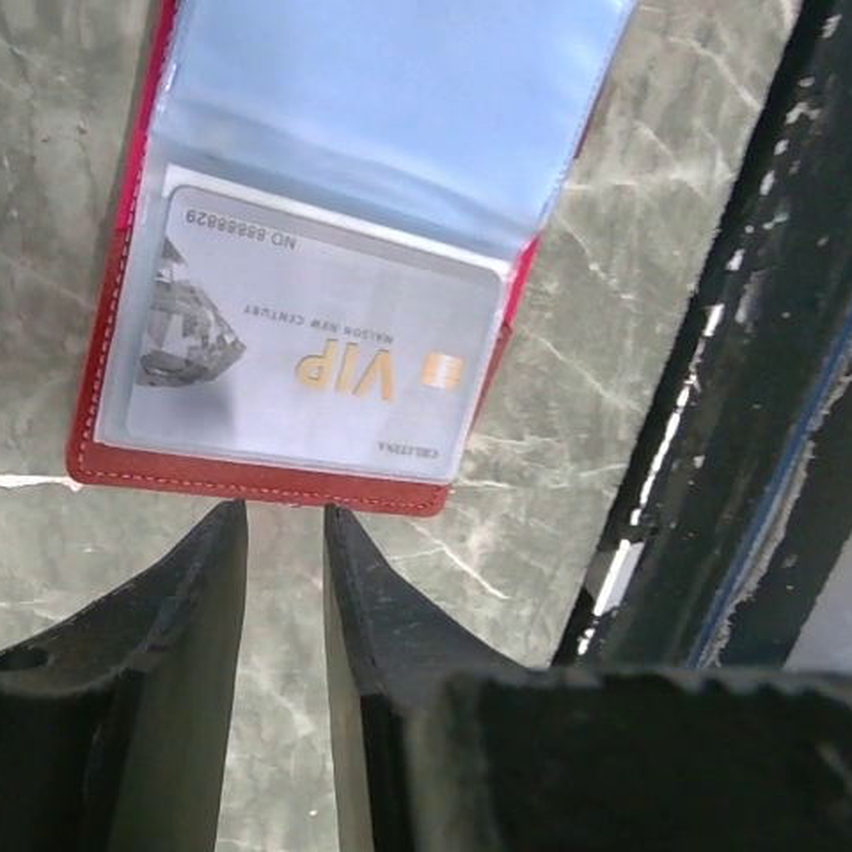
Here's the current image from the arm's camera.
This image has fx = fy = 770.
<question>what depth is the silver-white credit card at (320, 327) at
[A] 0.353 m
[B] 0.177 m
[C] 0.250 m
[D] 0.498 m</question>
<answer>[B] 0.177 m</answer>
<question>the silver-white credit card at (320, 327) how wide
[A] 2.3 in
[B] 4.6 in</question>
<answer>[A] 2.3 in</answer>
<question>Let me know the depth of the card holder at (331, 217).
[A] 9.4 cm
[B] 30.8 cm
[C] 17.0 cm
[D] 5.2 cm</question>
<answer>[C] 17.0 cm</answer>
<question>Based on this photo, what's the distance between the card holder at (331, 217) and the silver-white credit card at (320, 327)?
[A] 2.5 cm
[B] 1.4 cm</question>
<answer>[A] 2.5 cm</answer>
